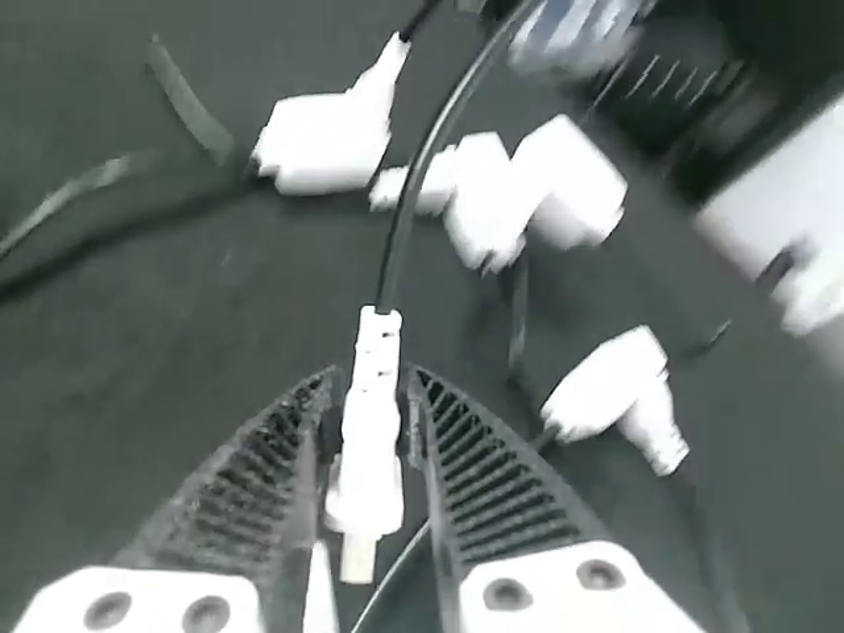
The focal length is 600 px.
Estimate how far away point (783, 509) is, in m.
0.287
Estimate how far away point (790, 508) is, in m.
0.289
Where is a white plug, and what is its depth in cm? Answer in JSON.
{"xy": [321, 144], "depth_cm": 26.0}
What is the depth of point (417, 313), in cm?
26.1
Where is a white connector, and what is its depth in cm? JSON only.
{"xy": [620, 385], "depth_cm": 25.3}
